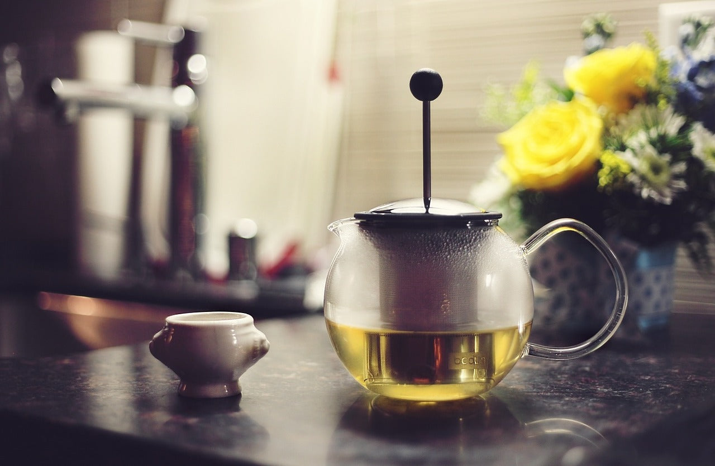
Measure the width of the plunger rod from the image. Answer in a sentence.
I'd put it at 0.2 in.

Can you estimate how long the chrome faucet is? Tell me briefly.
Roughly 12.8 in.

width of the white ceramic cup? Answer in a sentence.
I'd put it at 2.8 in.

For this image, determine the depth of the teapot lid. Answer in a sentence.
The camera is 27.4 in from the teapot lid.

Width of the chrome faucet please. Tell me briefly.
Maybe 6.2 in.

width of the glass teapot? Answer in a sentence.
It measures about 7.0 in.

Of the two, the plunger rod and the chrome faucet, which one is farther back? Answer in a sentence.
I'd go with the chrome faucet.

